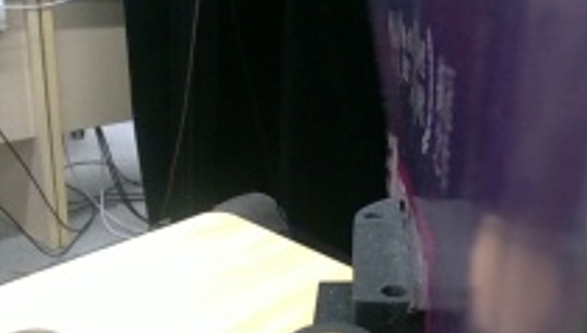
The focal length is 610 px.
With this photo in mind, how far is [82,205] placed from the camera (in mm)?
1917

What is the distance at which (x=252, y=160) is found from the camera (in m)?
1.715

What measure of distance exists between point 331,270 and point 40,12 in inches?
47.25

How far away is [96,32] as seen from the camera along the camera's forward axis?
5.232 feet

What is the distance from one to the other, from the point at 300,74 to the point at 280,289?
3.720 feet

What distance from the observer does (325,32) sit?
59.07 inches

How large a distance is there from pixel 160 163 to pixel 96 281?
1061mm

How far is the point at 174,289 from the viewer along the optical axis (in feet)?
1.603

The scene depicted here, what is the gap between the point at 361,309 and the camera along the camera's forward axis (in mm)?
89

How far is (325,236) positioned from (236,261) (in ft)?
3.717

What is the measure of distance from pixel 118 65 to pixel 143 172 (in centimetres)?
32.1

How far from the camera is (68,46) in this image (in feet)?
5.101

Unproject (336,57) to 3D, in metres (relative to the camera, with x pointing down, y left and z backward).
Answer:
(-0.263, -0.111, -1.496)

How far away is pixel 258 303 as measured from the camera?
0.479m

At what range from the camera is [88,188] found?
2001 millimetres

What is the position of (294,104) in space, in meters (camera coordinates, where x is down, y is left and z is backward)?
(-0.159, -0.010, -1.620)

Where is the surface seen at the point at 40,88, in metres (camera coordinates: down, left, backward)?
(-0.181, 0.591, -1.527)

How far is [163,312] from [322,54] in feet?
3.754
